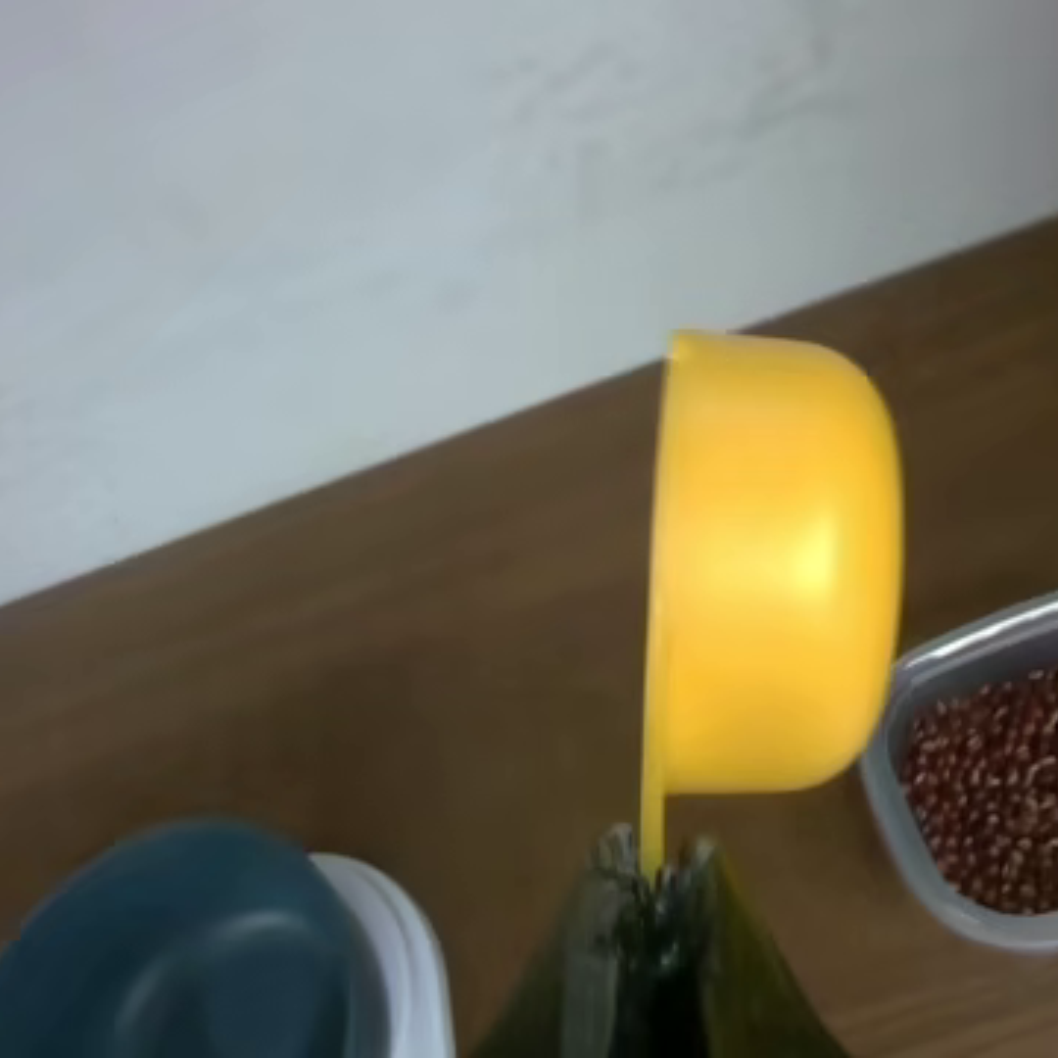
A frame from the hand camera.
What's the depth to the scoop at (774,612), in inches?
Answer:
The depth is 4.0 inches.
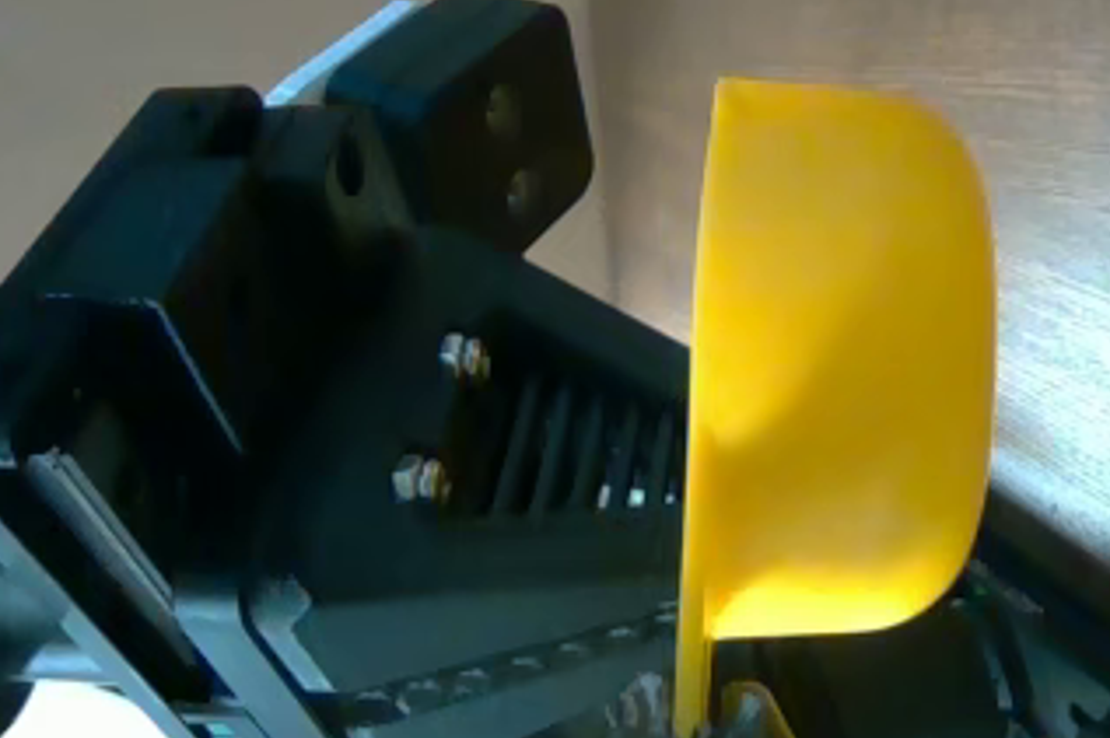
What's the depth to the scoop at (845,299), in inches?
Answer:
The depth is 4.1 inches.
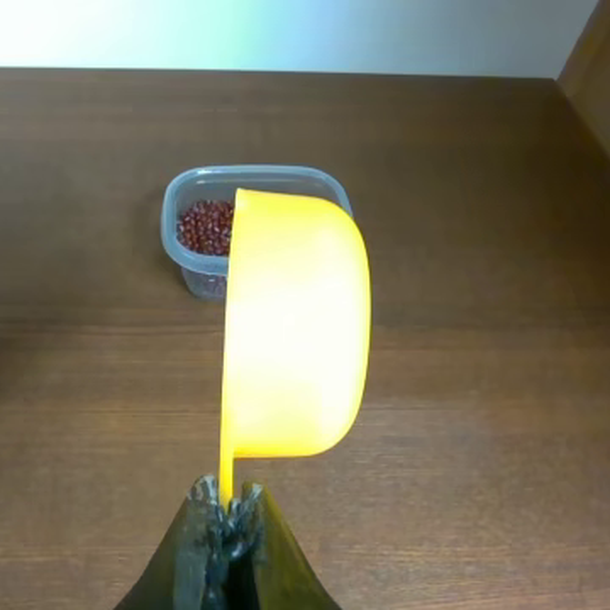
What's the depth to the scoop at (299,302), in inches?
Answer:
The depth is 4.1 inches.
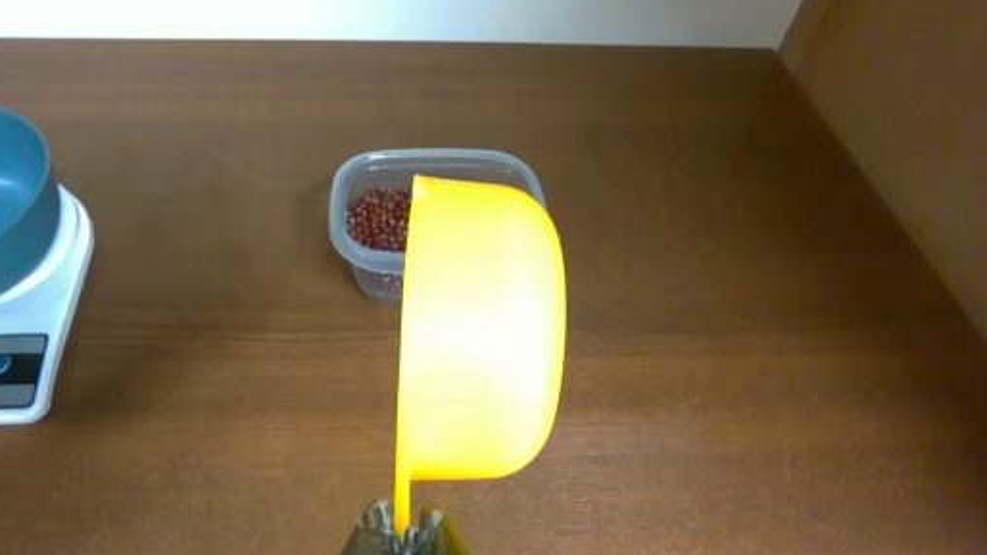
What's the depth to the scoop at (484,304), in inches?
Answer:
The depth is 4.0 inches.
